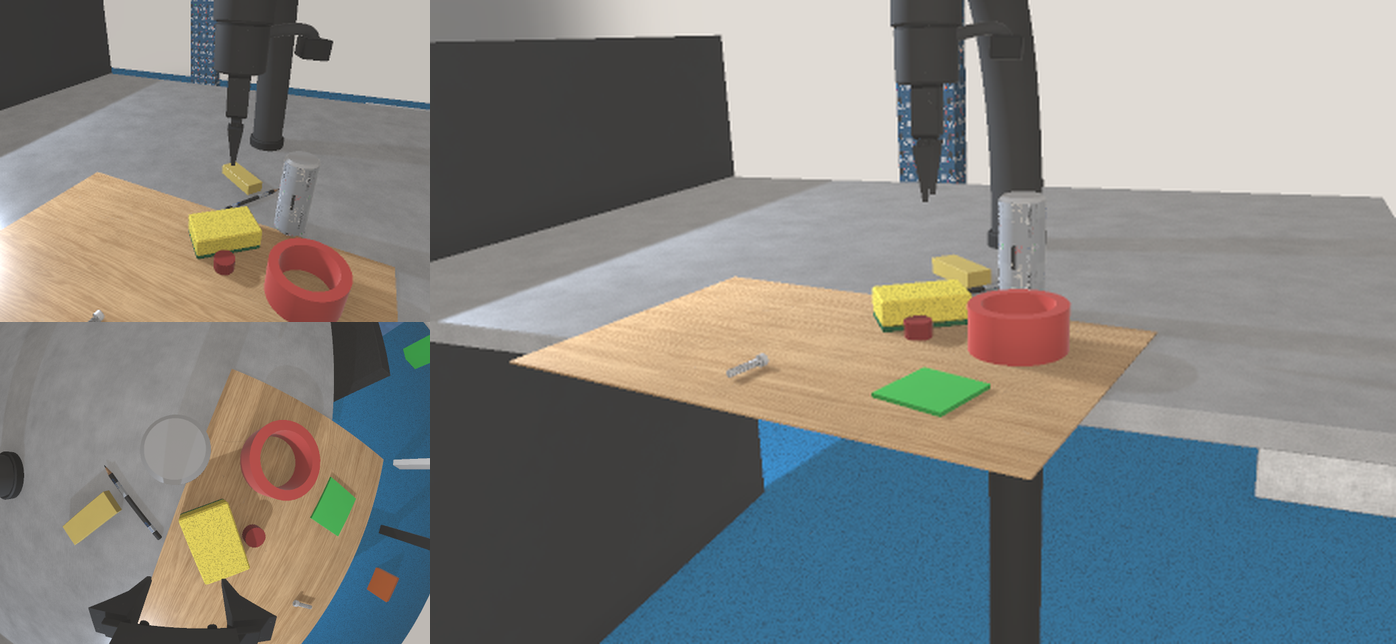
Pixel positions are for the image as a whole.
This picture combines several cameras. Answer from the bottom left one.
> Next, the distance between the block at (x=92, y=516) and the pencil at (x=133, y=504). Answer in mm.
64
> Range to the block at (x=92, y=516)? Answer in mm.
242
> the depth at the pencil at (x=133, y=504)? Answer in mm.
262
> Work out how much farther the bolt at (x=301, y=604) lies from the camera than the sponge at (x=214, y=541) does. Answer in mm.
52
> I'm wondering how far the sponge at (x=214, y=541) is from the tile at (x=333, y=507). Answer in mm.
212
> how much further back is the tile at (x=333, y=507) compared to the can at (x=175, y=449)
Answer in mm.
160
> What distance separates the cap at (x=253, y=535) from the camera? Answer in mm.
269
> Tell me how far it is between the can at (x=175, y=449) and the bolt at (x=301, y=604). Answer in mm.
351
